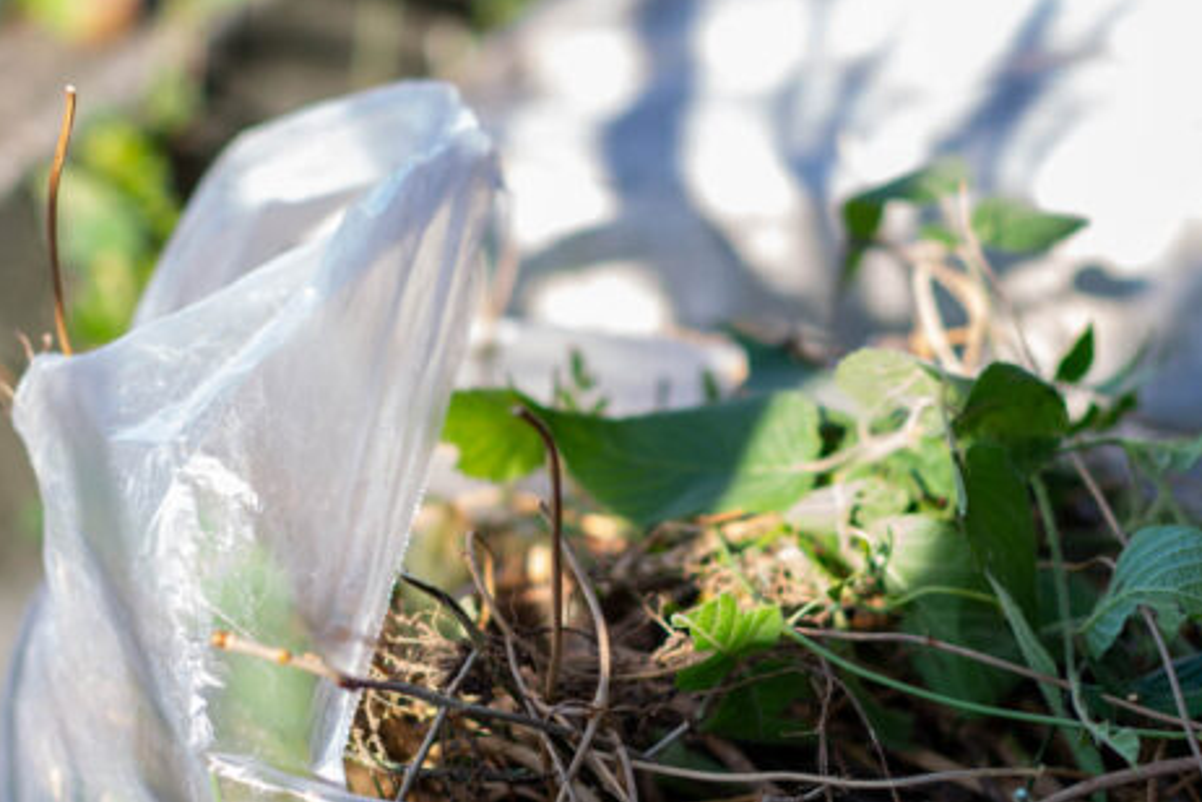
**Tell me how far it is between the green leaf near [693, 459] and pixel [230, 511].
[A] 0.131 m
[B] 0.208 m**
[A]

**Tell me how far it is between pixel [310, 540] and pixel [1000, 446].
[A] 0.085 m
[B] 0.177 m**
[B]

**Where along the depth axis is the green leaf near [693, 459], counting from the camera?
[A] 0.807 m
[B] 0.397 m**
[A]

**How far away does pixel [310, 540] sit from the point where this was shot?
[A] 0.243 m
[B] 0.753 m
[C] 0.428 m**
[B]

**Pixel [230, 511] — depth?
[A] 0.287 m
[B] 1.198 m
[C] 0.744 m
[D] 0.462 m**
[C]

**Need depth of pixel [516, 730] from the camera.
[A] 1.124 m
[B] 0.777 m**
[B]

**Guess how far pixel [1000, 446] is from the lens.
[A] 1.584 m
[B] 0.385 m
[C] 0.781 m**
[C]

